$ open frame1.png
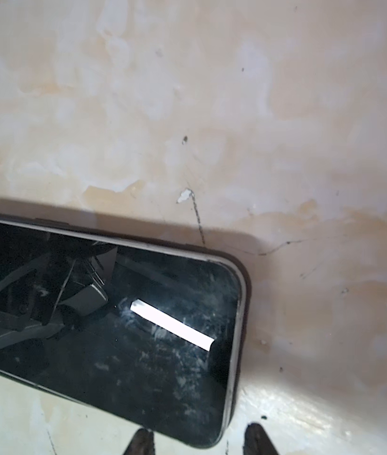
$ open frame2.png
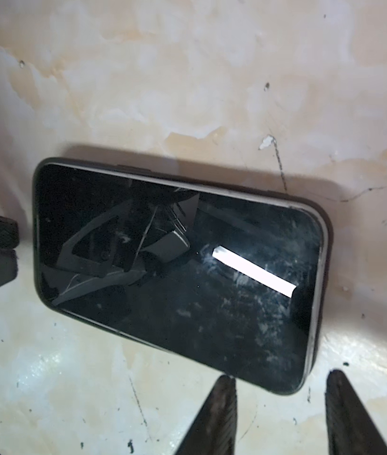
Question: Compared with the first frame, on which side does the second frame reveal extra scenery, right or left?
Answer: left

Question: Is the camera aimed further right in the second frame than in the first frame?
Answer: no

